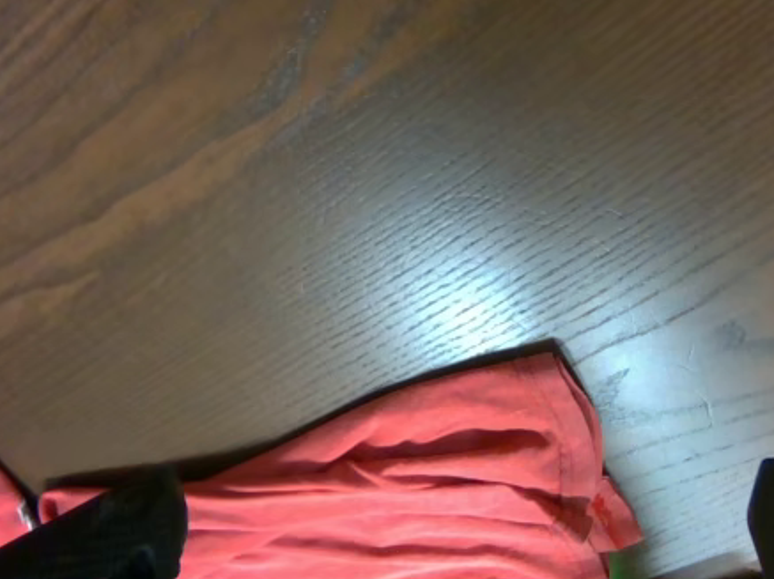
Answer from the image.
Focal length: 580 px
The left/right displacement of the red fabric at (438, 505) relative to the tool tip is 15 millimeters left.
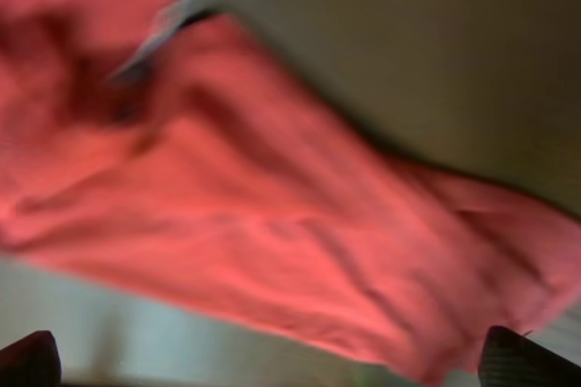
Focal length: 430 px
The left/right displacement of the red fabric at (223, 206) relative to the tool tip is 25 millimeters left.
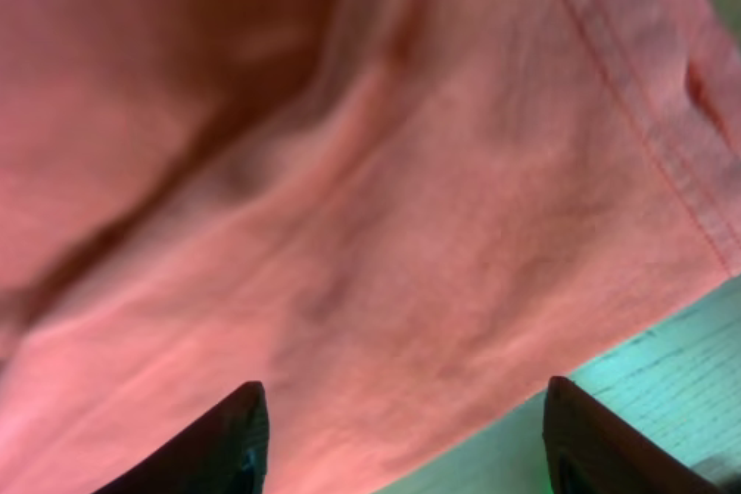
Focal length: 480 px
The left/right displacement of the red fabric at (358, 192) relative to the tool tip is 13 millimeters left.
